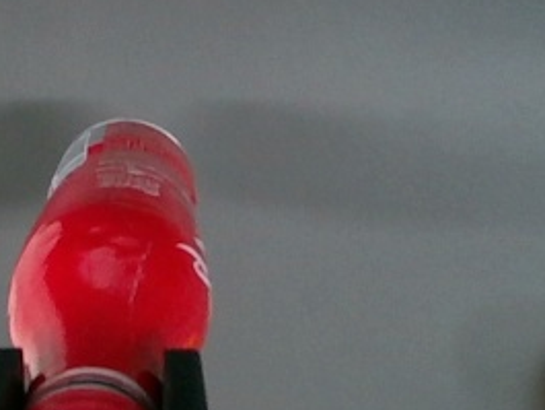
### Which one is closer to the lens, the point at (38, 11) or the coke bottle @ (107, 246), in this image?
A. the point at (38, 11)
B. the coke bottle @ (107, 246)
B.

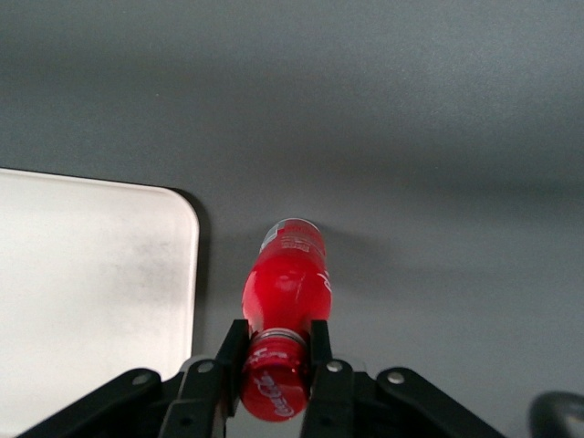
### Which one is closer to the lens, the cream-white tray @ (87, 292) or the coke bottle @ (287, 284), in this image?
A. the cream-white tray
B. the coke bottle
B.

